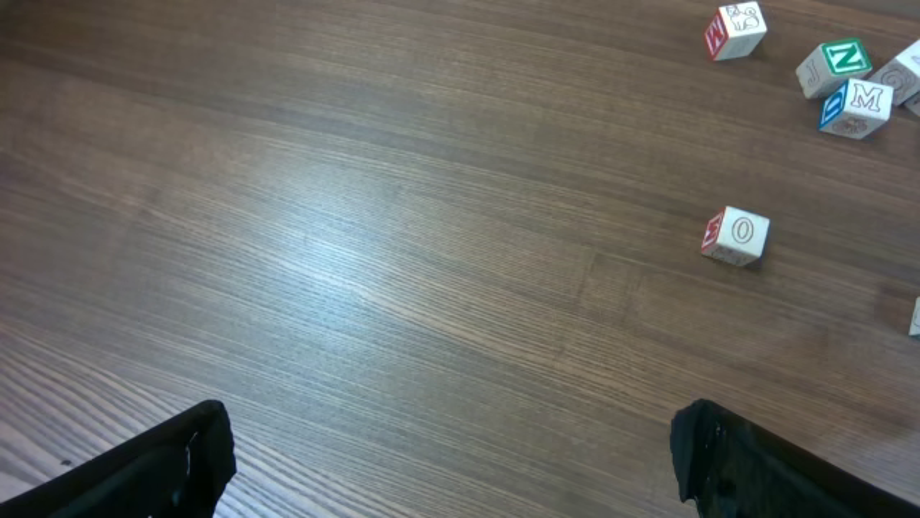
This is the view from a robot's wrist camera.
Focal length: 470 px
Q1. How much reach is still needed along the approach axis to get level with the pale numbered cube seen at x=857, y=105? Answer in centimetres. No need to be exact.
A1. Approximately 30 centimetres.

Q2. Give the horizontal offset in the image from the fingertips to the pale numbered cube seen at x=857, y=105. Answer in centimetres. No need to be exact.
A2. 30 centimetres right.

